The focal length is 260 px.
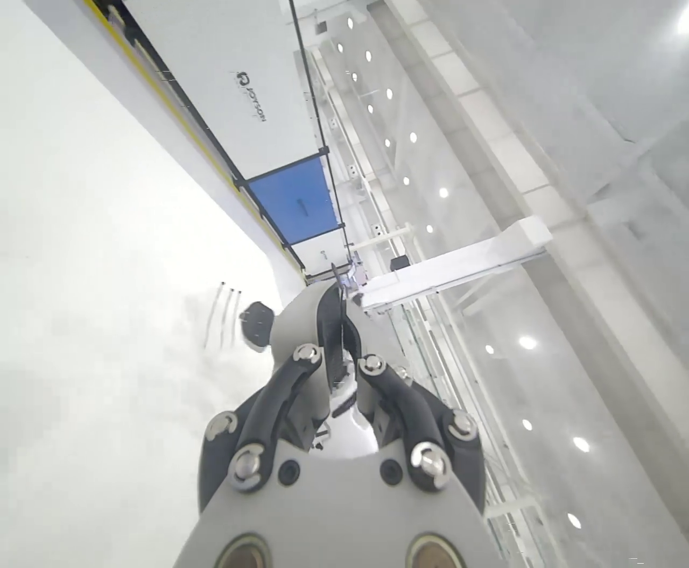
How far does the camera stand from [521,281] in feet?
9.923

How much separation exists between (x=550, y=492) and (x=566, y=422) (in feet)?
4.429

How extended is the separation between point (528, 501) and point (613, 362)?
9.269 ft

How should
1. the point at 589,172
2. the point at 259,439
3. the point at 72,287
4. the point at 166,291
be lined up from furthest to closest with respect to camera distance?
the point at 589,172
the point at 166,291
the point at 72,287
the point at 259,439

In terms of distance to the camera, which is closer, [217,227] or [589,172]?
[217,227]

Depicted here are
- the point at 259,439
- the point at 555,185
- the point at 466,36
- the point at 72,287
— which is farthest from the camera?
the point at 466,36

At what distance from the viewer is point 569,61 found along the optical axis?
1.946m

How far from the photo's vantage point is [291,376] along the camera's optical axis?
82 mm

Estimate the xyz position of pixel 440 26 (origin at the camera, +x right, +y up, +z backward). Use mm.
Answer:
(1413, 3800, -3260)

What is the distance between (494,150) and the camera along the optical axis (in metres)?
2.720

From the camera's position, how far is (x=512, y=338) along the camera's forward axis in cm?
338.5

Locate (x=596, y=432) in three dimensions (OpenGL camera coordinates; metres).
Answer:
(2.694, -1.381, -2.428)

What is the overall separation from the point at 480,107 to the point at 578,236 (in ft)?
6.321

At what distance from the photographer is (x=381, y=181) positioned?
199.64 inches

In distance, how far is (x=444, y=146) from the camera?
11.853ft

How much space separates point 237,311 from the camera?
1.634ft

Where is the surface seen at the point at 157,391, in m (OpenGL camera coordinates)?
(-0.190, -0.095, -0.255)

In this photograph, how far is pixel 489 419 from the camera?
166.97 inches

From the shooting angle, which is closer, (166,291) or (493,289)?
(166,291)

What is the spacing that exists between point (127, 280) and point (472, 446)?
0.337m

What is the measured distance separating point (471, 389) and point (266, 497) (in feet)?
17.257

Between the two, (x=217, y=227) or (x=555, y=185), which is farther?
(x=555, y=185)

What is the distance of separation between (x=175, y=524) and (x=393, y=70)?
5.748 meters
